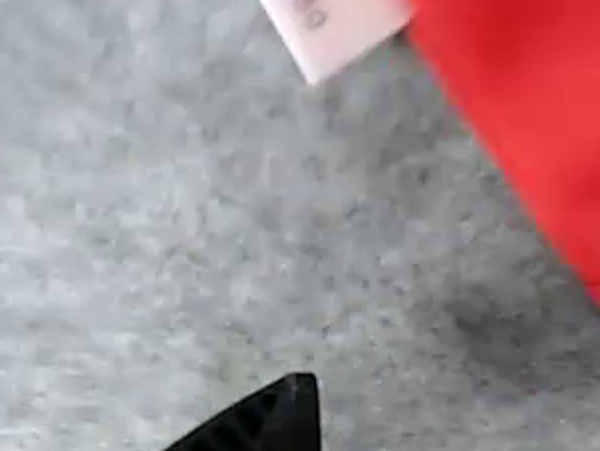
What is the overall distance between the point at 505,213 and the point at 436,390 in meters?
0.04

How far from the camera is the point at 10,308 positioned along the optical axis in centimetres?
15.7

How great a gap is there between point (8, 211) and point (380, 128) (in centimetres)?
6.1

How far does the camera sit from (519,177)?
13.7 centimetres

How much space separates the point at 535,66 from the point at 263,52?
3.9 centimetres

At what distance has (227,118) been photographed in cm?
13.6

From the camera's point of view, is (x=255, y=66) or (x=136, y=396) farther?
(x=136, y=396)

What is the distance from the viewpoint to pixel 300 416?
0.12 metres

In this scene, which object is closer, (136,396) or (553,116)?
(553,116)

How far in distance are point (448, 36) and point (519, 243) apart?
37 mm

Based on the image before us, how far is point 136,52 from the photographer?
0.13 meters

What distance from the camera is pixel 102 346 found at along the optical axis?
16.0 centimetres

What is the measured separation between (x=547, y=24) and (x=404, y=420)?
76 millimetres

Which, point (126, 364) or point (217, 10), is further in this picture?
point (126, 364)

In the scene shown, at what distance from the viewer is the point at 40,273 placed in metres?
0.15

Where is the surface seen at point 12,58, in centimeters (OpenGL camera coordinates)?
(-4.1, 2.4, -13.4)

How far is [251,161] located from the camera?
0.14 meters

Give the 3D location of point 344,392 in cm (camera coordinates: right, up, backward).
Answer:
(0.8, -3.0, -16.1)

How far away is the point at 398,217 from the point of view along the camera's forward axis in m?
0.14

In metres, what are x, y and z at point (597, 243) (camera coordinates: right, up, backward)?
(0.047, -0.003, -0.140)

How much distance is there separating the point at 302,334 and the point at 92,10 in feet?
0.20
